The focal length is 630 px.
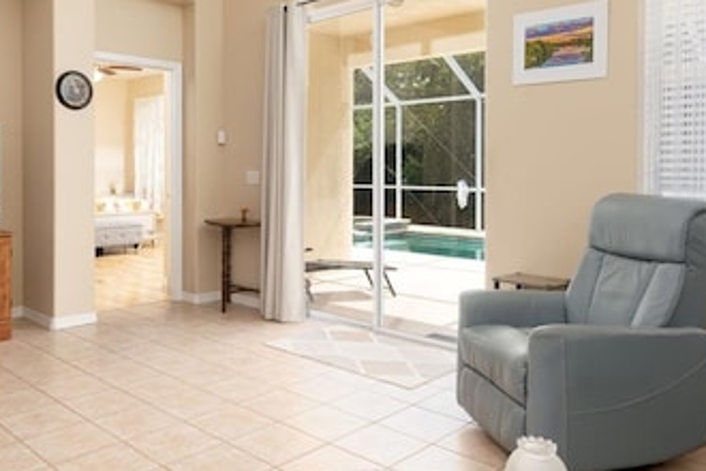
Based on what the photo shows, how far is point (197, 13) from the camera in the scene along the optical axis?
17.7 feet

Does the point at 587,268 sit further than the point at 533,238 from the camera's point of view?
No

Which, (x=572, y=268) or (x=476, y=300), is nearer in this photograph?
(x=476, y=300)

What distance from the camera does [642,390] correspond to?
8.61 feet

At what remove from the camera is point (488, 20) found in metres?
3.92

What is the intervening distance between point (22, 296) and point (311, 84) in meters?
2.98

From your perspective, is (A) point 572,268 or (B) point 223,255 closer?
(A) point 572,268

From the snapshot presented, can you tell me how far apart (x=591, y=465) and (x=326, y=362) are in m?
1.84

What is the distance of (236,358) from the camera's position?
4.09 meters

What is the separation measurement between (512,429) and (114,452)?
5.44 ft

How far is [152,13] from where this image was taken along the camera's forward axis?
530 cm

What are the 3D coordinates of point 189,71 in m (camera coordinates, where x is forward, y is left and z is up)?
(5.52, 1.50, 1.49)

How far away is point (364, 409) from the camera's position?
3329mm

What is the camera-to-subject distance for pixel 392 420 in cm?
320

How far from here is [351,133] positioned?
211 inches

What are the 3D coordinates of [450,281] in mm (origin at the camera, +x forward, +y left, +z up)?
(6280, -903, -421)

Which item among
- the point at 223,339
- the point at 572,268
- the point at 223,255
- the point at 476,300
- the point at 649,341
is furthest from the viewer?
the point at 223,255

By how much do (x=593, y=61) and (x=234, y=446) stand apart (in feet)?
8.94

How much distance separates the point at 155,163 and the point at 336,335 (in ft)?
20.2

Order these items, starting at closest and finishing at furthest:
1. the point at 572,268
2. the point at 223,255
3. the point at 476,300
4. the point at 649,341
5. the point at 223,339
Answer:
1. the point at 649,341
2. the point at 476,300
3. the point at 572,268
4. the point at 223,339
5. the point at 223,255

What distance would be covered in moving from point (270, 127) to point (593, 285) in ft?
9.32

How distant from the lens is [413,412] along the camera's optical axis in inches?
131

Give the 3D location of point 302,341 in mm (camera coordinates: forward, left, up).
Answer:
(4535, 375, -736)
